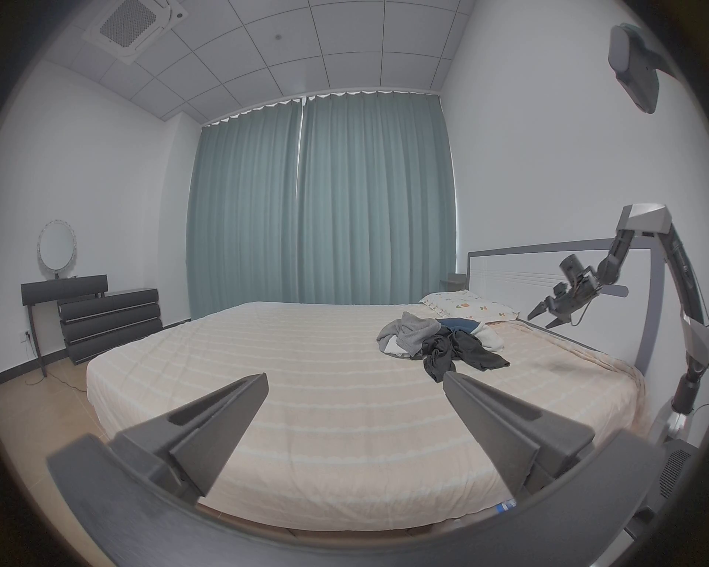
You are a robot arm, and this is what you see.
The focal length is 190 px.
Along the camera's viewing axis, the point at <198, 252> is 2.05m out.
Along the camera's viewing axis, the point at <322, 366> is 0.60m out.
Along the camera's viewing axis, the point at <429, 124> is 1.72m out.
Along the camera's viewing axis, the point at <369, 454> is 0.27m out.
Along the camera's viewing axis, the point at <404, 118> is 1.74m out.
Along the camera's viewing axis, the point at <218, 138> is 1.89m out.
As the crow flies, the point at <429, 124> to the point at <404, 118> is 0.29m.
